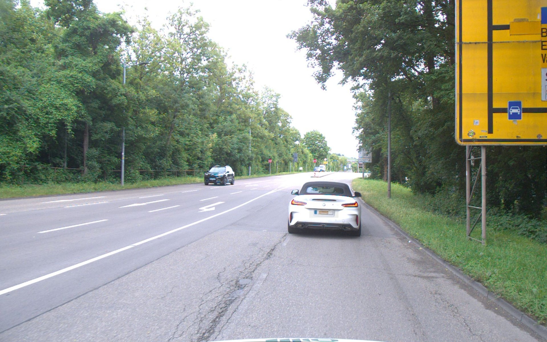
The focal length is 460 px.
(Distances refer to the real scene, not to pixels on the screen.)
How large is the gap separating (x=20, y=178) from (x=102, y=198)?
4.06 metres

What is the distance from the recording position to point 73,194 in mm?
23248

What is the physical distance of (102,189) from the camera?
26.4 meters

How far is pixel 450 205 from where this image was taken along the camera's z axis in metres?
16.1

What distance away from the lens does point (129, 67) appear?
30.1 meters

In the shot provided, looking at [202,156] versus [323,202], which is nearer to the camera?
[323,202]

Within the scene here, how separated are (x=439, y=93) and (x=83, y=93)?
2043 cm

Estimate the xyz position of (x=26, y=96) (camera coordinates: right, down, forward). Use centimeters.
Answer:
(-1236, -335, 2263)

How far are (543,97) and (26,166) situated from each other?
75.1 feet

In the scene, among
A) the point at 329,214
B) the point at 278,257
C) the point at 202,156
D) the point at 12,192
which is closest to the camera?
the point at 278,257

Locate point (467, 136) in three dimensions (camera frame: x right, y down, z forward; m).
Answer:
(3.87, -0.61, 9.38)

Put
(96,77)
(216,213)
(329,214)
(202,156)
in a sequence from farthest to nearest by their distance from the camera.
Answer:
(202,156) > (96,77) > (216,213) > (329,214)

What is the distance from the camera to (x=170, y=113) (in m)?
35.4

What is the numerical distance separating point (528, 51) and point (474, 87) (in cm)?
298

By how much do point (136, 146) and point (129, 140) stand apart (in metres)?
1.25

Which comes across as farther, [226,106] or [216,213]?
[226,106]

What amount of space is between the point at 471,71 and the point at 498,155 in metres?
4.78

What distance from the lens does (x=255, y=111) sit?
75.3 metres

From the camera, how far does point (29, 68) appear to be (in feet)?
86.3

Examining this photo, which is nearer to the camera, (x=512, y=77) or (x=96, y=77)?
(x=512, y=77)

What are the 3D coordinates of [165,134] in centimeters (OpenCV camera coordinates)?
(-979, -277, 3989)

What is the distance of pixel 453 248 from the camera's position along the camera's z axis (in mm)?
8307

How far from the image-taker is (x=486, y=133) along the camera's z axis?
9.33 metres
